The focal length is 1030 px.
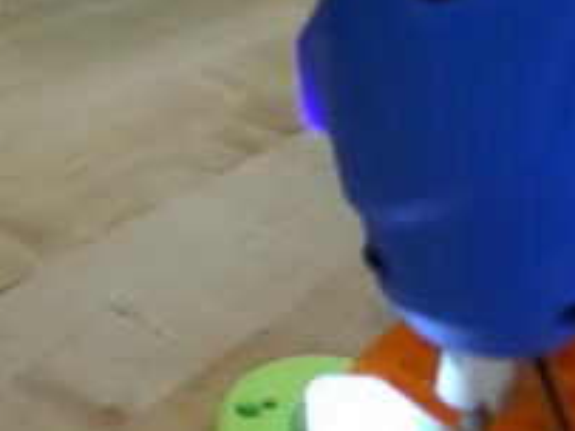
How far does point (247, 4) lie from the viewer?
2.323ft

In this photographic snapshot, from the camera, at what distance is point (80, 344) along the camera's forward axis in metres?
0.405

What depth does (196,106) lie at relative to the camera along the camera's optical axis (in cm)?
57.7

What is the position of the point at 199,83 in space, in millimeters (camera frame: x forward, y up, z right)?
(600, 76, -51)

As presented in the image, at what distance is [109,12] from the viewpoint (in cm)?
66.0

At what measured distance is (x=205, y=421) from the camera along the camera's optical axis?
38.3 centimetres

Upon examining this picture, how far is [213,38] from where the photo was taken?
653 millimetres

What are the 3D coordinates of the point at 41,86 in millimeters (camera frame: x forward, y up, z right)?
(567, 71, -136)

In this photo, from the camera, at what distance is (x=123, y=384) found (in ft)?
1.282

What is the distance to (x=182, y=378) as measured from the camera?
39.9 centimetres

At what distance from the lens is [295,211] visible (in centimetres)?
50.7
